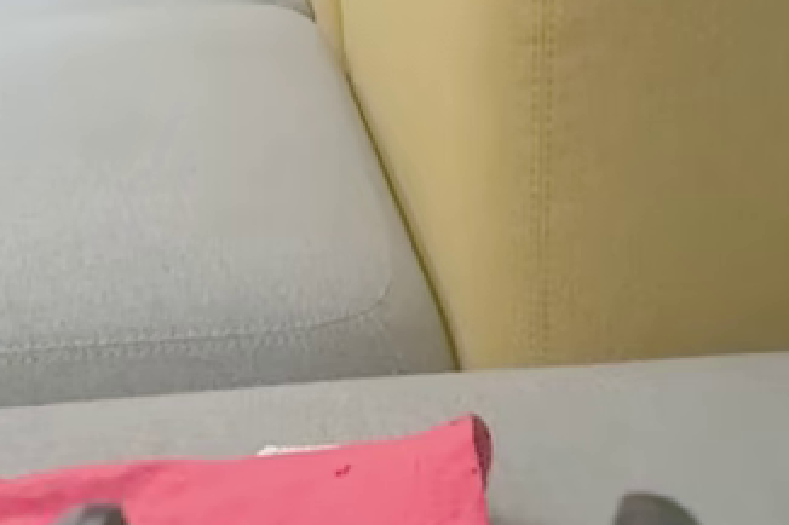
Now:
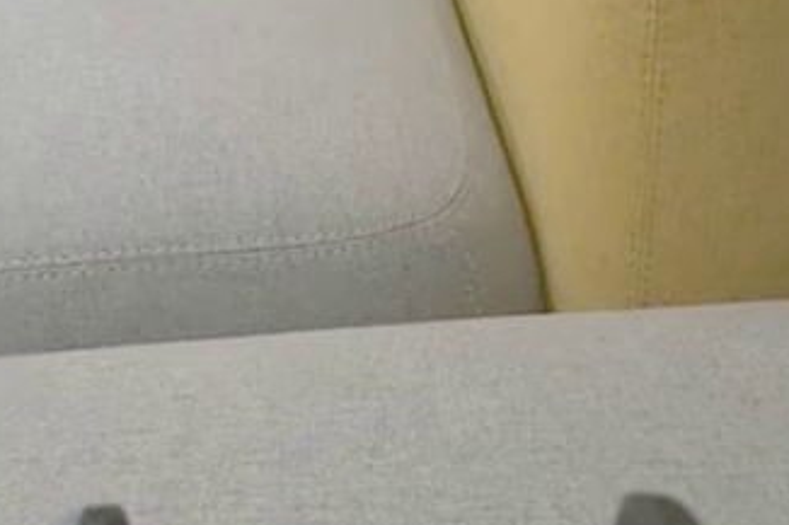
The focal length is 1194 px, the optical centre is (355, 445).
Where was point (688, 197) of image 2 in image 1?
[573, 286]
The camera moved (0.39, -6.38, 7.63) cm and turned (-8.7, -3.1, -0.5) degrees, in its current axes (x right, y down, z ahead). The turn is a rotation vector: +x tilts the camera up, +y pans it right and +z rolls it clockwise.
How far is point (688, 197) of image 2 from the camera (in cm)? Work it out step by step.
Match in image 1: (573, 286)
Lens distortion: small
Without the rotation = (573, 286) rotated by (8.7, 3.1, 0.5) degrees = (651, 95)
Parallax in y = 95 - 197 = -102 px
Pixels from centre = 95 - 445 = -350 px
Depth = (focal length * move down - pixels from centre * move ahead) / parallax = (1194 * (-6.38) - (-350) * 7.63) / (-102) = (-7617.72 - (-2670.5)) / (-102) = -4947.22 / (-102) = 48.5 cm
